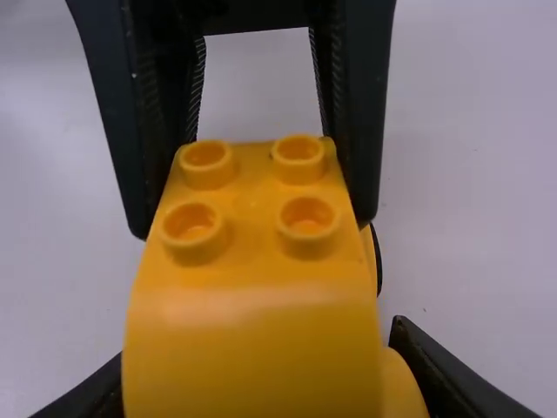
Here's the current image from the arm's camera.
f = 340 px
Which is further into the scene, the surface at [459, 56] or the surface at [459, 299]? Tell me briefly. The surface at [459, 56] lies farther out.
Which is further into the scene, the surface at [43, 191] or the surface at [118, 394]? Tell me briefly. The surface at [43, 191] lies farther out.
is the surface at [453, 167] closer than 32 cm to the camera yep
Distance from the surface at [43, 191] to the surface at [118, 394]? Tell me briefly. I'd say 13.3 cm.
Looking at this photo, what's the depth of the surface at [502, 216]? Tell me briefly. I'd estimate 13.0 cm.
